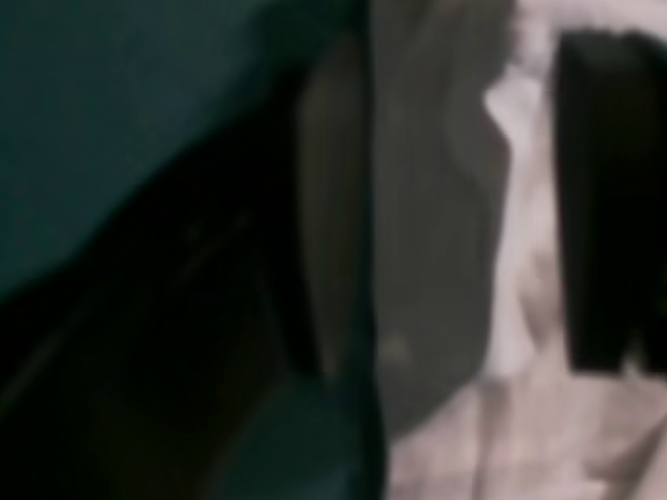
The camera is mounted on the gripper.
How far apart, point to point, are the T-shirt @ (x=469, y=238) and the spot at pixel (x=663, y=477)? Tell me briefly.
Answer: 0.13 meters
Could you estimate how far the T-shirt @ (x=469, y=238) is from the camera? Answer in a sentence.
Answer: Its depth is about 0.17 meters.
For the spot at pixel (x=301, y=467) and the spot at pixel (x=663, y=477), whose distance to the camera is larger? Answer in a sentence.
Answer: That's the spot at pixel (x=663, y=477).
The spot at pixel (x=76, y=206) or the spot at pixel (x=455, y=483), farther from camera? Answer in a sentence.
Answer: The spot at pixel (x=455, y=483) is more distant.
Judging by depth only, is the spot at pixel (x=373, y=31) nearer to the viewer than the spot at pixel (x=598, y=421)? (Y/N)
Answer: Y
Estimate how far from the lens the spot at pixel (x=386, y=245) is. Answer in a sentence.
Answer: That's 0.18 meters.
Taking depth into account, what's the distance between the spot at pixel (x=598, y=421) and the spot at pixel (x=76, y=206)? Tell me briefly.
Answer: About 0.16 meters apart.
